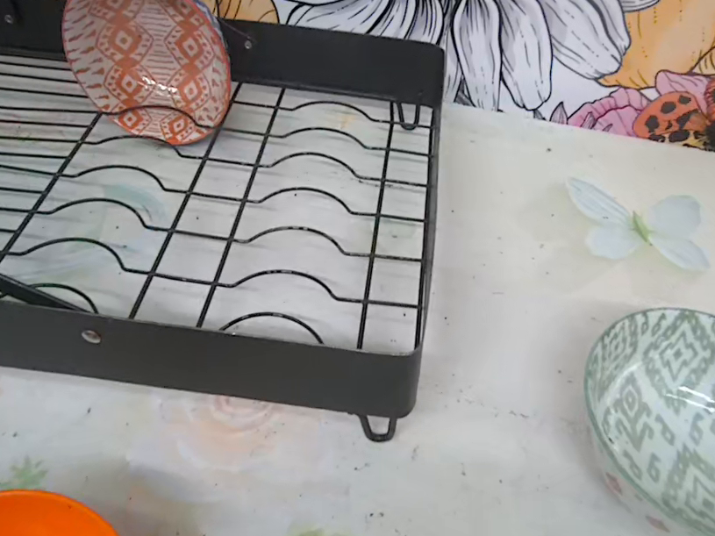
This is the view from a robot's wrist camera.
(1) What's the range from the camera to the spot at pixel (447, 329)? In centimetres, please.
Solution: 36.1 centimetres
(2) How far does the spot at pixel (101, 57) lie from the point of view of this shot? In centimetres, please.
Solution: 43.0 centimetres
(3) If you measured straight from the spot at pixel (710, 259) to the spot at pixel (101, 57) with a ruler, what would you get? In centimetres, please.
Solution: 45.5 centimetres
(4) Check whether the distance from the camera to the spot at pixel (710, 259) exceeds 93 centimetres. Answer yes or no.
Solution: no
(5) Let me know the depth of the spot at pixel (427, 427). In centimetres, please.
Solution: 31.9 centimetres
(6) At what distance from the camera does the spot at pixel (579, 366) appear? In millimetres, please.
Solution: 350 millimetres
